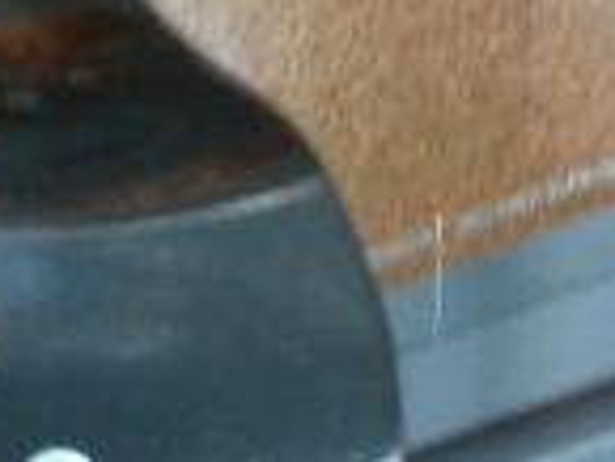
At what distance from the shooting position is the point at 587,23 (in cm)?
24.9

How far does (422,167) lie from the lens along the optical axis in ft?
0.832

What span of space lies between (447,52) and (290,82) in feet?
0.101

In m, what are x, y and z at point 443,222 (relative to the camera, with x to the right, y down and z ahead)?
(0.027, -0.002, 0.255)

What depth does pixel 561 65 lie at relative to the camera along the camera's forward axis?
25.1cm

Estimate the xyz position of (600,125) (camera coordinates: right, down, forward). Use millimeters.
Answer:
(57, -21, 253)

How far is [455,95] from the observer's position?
0.824 ft

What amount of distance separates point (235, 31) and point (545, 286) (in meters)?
0.088

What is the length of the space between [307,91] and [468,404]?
0.085 metres

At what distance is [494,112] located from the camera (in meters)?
0.252

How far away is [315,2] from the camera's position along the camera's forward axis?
247 mm

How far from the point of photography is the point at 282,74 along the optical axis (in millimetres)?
249

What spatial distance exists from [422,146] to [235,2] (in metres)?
0.046

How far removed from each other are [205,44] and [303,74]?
0.77 inches

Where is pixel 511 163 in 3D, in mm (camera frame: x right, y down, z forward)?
(40, -13, 254)

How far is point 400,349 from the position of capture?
0.192 meters

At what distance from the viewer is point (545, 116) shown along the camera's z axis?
252 mm
